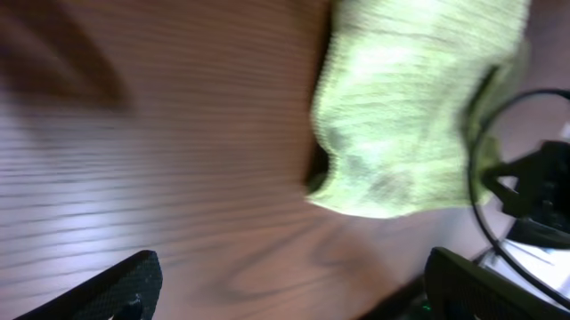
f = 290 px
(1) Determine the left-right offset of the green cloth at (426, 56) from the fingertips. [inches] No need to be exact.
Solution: 4 inches to the right.
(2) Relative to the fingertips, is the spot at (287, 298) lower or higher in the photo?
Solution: Lower.
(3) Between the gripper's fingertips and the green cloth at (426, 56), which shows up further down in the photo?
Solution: The gripper's fingertips.
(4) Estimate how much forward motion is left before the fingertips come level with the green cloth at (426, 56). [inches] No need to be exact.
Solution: 6 inches.
